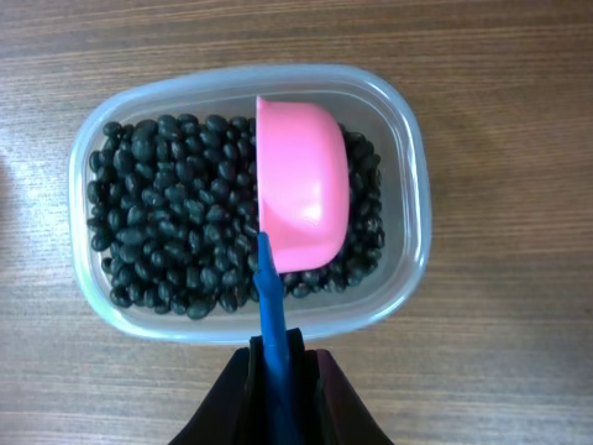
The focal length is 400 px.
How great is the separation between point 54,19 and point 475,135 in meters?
0.278

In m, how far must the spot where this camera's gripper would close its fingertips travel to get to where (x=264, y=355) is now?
0.015

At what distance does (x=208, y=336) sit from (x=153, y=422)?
0.118m

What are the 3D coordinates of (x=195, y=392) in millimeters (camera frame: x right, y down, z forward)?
(-64, 107, 250)

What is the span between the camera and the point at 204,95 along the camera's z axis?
17.9 centimetres

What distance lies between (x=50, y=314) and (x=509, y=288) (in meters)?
0.289

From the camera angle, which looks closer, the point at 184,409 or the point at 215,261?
the point at 215,261

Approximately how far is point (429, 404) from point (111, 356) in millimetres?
200

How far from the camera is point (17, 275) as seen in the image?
257 millimetres

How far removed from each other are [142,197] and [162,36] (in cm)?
12.9

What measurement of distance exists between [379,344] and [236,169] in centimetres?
13.6

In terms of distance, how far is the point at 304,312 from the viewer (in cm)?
18.0

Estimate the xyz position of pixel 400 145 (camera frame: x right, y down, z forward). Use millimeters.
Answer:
(45, -34, 176)

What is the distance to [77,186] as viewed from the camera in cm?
18.0

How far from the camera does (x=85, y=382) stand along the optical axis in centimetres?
25.4

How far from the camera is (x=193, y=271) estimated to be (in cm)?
18.9

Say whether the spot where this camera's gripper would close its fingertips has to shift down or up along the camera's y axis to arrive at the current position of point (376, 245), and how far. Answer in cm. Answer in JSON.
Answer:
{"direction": "up", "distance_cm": 2.3}

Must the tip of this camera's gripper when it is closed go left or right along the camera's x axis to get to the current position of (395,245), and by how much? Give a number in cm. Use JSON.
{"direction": "right", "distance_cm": 5.0}

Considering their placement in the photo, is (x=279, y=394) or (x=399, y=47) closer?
(x=279, y=394)

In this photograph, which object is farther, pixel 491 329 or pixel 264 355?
pixel 491 329

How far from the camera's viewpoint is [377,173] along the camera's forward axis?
0.207 meters

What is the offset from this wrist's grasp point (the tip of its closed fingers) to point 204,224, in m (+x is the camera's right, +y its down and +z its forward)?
(-0.042, -0.034, 0.100)

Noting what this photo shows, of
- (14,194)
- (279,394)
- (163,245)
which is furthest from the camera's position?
(14,194)

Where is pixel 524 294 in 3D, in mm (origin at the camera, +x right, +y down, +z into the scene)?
(134, 43, 239)

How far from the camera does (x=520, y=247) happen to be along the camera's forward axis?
23.9cm

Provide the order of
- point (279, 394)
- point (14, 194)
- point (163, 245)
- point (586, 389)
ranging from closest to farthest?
point (279, 394) → point (163, 245) → point (586, 389) → point (14, 194)

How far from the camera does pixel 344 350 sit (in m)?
0.245
